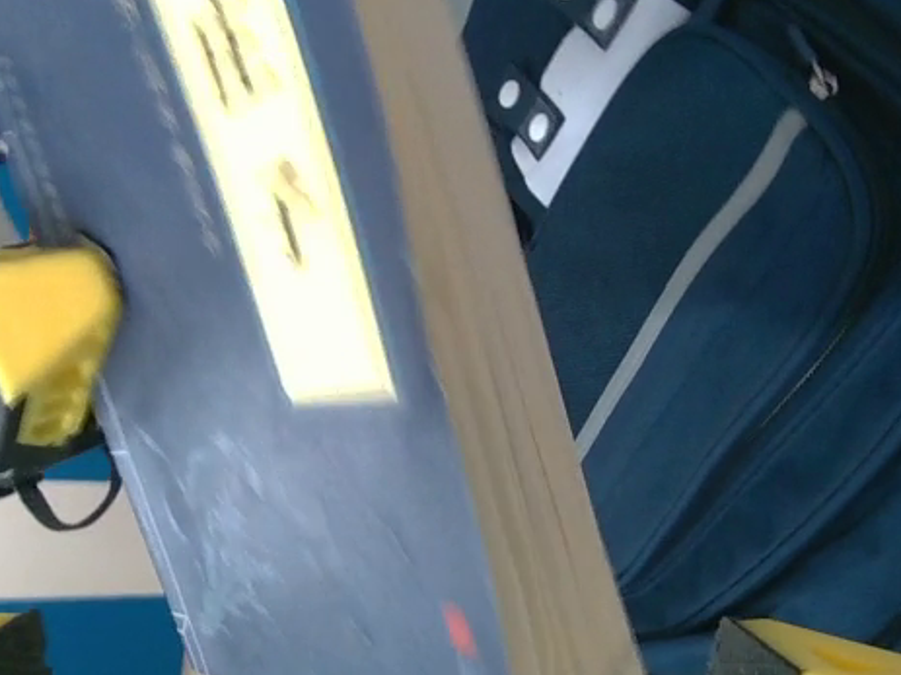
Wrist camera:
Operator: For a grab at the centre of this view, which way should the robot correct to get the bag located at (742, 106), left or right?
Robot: right
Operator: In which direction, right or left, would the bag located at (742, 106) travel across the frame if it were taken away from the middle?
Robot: right
